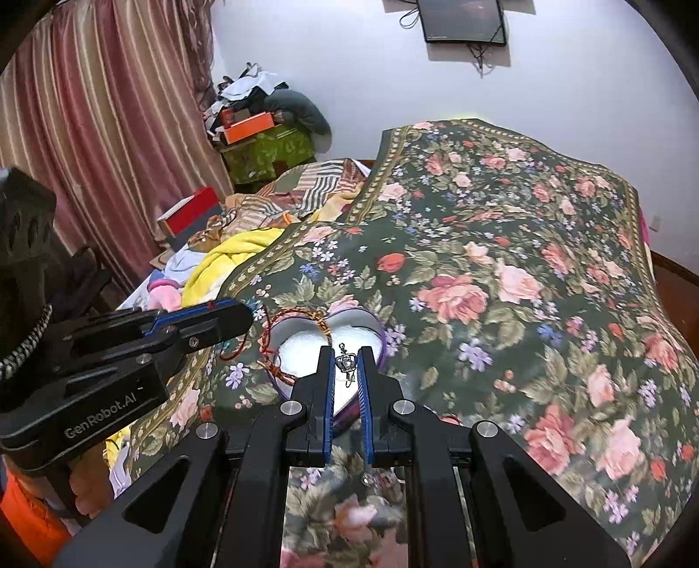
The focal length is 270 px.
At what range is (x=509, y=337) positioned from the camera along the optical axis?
0.18 meters

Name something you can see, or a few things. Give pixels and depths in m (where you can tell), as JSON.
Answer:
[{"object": "floral bedspread", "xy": [502, 271], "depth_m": 0.241}, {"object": "chain", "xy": [346, 363]}, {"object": "heart-shaped box", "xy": [375, 326], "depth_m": 0.212}]

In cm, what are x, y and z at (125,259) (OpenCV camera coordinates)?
(-129.2, -17.9, 123.6)

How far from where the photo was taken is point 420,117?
1.20 meters

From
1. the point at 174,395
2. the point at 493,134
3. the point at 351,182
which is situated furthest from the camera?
the point at 351,182

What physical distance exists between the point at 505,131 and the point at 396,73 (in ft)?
2.84

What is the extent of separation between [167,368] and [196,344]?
22mm

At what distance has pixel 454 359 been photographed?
0.639 feet

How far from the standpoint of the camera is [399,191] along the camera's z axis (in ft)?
1.65

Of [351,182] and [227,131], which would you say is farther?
[227,131]

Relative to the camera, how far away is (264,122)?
123.4 centimetres

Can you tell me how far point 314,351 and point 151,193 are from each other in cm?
171.9

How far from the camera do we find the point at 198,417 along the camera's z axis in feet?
0.69

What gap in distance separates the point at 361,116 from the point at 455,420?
1622mm

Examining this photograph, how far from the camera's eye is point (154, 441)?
21.3 cm

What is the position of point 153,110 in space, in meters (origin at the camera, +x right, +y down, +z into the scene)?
(-1.179, -1.129, 1.109)

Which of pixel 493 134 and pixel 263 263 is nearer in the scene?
pixel 263 263

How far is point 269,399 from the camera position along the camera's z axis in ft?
0.70
